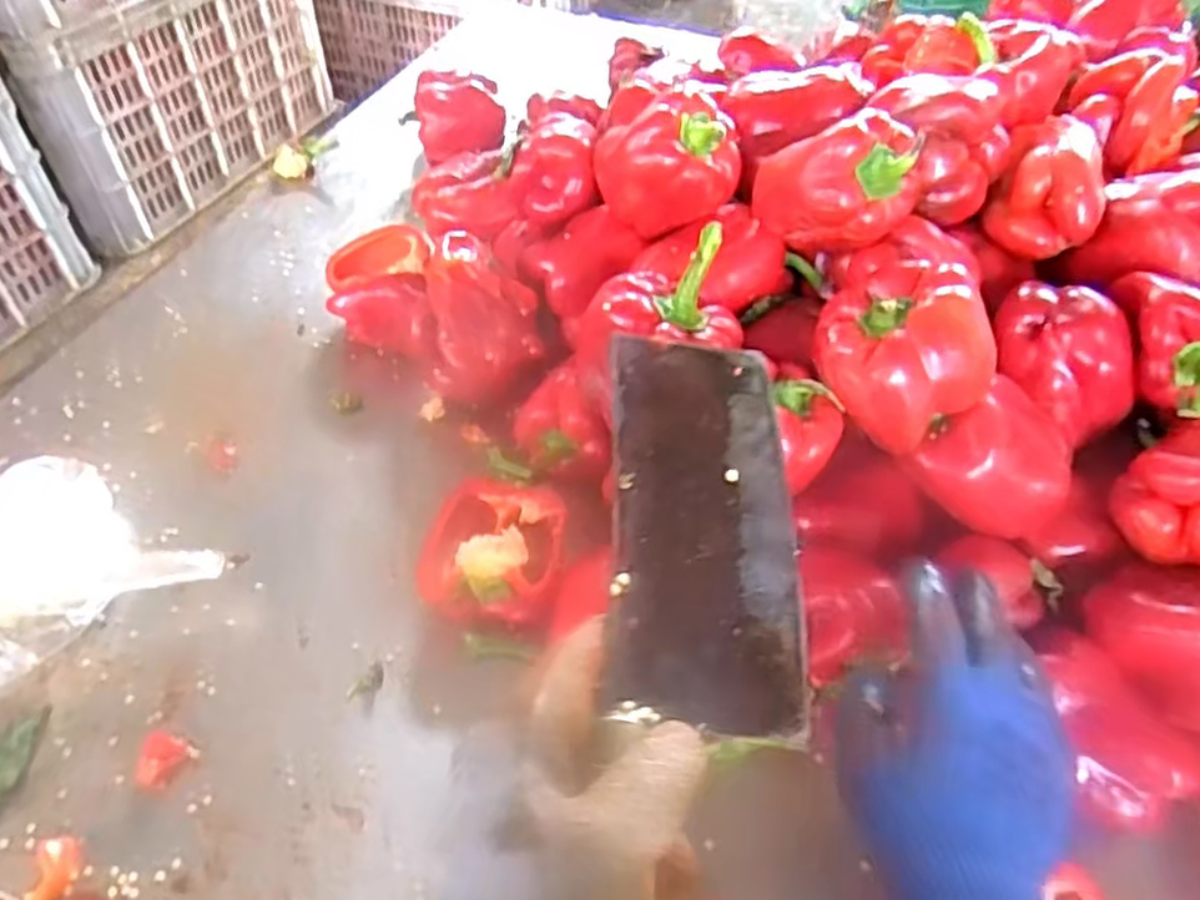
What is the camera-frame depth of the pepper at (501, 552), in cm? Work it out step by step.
Edges: (421, 552), (564, 552)
Physical span across the line of sight ≈ 9.2 cm
Apparent span = 564 - 421 = 143 px
Focal length ≈ 830 px
Distance from the camera = focal length * physical span / apparent span = 830 * 9.2 / 143 = 53.4 cm
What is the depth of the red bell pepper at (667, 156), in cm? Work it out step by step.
Edges: (607, 206), (732, 122)
Physical span across the line of sight ≈ 10.0 cm
Apparent span = sqrt((732 - 607)^2 + (206 - 122)^2) = 151 px
Distance from the camera = focal length * physical span / apparent span = 830 * 10.0 / 151 = 55.0 cm
